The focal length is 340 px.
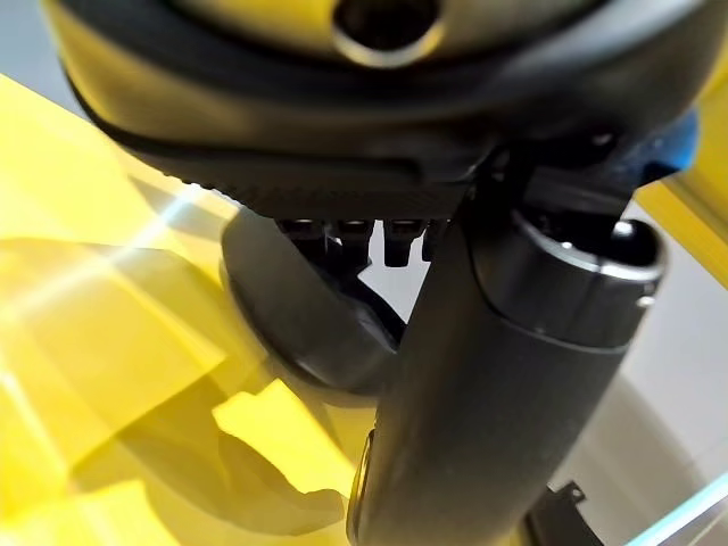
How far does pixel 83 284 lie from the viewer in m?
0.175

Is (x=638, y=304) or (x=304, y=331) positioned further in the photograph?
(x=304, y=331)

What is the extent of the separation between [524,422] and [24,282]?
222mm

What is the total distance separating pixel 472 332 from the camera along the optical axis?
0.227 feet

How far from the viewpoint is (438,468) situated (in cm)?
8.1

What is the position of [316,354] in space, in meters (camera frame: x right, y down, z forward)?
(-0.034, 0.036, 0.183)

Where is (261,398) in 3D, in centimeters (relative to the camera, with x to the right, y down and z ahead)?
(-6.4, 6.0, 18.5)

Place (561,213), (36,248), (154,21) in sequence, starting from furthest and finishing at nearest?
(36,248)
(561,213)
(154,21)

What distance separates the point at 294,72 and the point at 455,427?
72 mm

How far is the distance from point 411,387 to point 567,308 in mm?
39

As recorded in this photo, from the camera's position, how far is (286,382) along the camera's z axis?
0.193m

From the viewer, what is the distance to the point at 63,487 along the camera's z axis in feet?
0.423

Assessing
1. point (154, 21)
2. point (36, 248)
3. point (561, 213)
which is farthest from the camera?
point (36, 248)

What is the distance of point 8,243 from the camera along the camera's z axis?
16.8cm

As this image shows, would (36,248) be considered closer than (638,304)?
No

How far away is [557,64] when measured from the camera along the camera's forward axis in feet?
0.149

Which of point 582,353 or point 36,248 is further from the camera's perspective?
point 36,248

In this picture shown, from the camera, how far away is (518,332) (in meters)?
0.064

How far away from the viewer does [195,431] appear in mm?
163

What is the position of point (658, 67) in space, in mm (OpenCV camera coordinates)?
(37, -29, 46)

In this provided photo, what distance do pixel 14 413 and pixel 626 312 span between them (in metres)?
0.207

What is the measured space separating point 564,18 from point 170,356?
197mm

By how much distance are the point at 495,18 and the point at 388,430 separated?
85 millimetres
